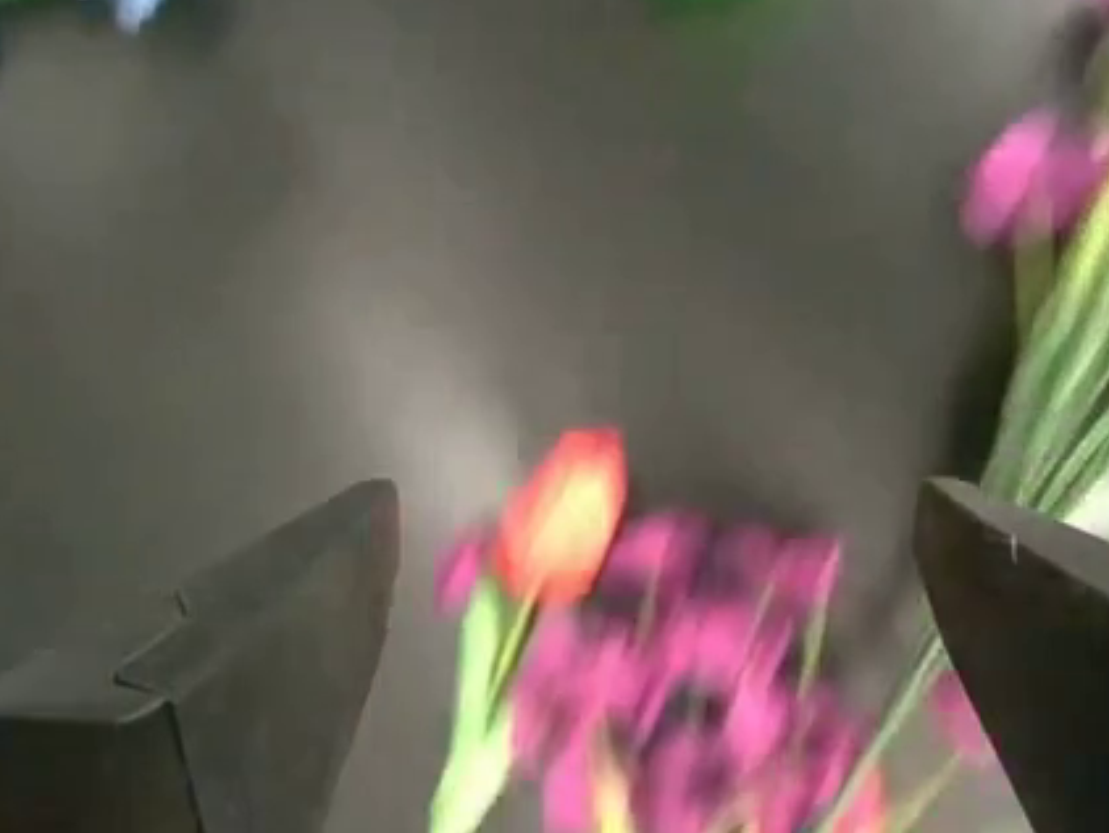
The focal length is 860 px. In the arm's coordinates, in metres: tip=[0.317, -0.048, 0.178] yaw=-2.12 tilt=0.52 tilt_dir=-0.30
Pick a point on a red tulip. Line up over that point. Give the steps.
Red tulip: pixel (563, 508)
Going straight down, the gripper lands at: (705, 510)
Offset right in the image ~ -0.046 m
Offset up in the image ~ 0.000 m
Image right, in the arm's axes = (cos(yaw), sin(yaw)) = (cos(-2.12), sin(-2.12)) = (-0.522, -0.853)
Image up, in the arm's axes = (-sin(yaw), cos(yaw)) = (0.853, -0.522)
Move = offset right * image right + offset up * image up = -0.046 * (-0.522, -0.853) + 0.000 * (0.853, -0.522) = (0.024, 0.039) m
New position = tip + move = (0.317, -0.048) + (0.024, 0.039) = (0.341, -0.009) m
Distance to move = sqrt(0.024**2 + 0.039**2) = 0.046 m
Lined up to begin with (within 0.02 m)? 0.046 >= 0.02, so no
